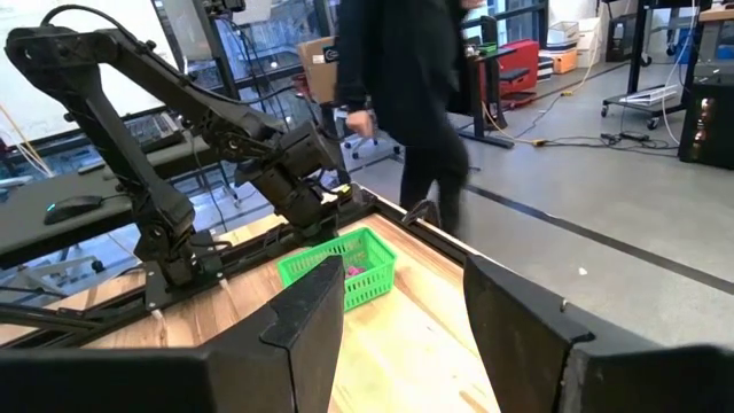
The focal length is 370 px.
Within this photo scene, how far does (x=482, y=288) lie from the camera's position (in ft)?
0.296

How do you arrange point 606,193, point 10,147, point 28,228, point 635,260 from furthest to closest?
1. point 10,147
2. point 606,193
3. point 635,260
4. point 28,228

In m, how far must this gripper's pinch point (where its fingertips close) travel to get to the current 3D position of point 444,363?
0.345

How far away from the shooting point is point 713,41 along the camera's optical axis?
7.494 feet

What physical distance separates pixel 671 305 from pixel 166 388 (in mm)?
1871

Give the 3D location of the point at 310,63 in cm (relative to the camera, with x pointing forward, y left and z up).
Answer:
(223.5, 38.6, 86.0)

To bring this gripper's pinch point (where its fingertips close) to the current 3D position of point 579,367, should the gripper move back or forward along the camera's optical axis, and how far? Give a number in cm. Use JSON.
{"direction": "back", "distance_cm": 5.4}

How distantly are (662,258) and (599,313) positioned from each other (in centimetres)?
49.2

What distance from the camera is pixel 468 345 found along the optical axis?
1.388ft

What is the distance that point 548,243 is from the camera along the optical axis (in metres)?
1.921

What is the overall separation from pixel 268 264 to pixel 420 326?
314 millimetres

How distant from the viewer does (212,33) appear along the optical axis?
0.923m

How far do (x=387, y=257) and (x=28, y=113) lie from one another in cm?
296.8

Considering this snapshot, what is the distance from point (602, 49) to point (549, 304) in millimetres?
5921

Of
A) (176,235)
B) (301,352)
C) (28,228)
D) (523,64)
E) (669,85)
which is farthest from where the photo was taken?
(523,64)

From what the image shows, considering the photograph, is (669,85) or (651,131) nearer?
(651,131)

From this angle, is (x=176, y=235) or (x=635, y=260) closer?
(x=176, y=235)

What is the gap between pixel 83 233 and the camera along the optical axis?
0.864 metres

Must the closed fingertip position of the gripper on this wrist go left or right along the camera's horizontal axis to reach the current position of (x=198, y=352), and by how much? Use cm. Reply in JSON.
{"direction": "left", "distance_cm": 2.7}

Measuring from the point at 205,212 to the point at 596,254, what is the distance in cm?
274.2

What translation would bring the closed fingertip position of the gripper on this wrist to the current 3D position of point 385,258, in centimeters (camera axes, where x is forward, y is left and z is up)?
(44.0, -0.7, -5.9)

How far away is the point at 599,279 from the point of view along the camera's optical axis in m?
1.635

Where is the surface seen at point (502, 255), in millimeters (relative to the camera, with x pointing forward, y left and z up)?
(1906, -662, -253)

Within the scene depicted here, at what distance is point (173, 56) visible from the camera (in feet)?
8.861

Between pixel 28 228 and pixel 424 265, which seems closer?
pixel 424 265

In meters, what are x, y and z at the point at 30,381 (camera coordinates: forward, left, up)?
(0.035, 0.033, -0.017)

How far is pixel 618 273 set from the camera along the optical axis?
1.641 metres
